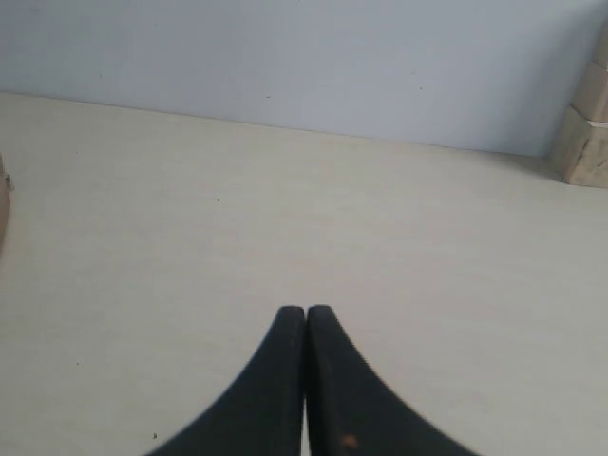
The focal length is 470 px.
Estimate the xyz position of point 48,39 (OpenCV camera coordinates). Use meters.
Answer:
(-0.340, -0.229, 0.635)

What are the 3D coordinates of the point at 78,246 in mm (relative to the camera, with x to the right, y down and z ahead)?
(-196, 32, 412)

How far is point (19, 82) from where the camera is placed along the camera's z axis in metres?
0.68

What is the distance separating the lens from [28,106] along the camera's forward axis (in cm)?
64.6

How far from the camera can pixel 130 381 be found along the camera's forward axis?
0.30 m

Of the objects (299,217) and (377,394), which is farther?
(299,217)

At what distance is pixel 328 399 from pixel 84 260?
37.4 cm

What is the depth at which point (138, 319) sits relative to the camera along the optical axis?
1.143ft

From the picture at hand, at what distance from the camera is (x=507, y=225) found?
496 mm

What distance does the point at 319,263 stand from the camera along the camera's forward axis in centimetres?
41.9

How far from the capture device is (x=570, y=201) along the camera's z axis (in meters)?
0.55

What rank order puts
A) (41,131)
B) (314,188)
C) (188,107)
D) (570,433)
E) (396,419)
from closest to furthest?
(396,419) → (570,433) → (314,188) → (41,131) → (188,107)

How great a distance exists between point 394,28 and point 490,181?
0.721ft

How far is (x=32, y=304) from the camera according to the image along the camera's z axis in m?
0.35

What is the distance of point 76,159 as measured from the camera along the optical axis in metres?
0.54

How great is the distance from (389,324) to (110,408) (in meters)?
0.20

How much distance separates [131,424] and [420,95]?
1.635 feet

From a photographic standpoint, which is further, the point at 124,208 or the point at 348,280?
the point at 124,208

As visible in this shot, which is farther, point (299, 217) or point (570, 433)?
point (299, 217)

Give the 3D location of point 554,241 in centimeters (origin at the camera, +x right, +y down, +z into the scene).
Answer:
(25.4, 3.2, 47.7)

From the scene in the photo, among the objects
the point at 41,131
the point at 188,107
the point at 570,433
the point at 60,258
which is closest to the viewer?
the point at 570,433

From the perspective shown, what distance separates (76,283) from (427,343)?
0.909 ft

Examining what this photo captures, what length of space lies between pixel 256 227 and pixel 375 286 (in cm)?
13.1
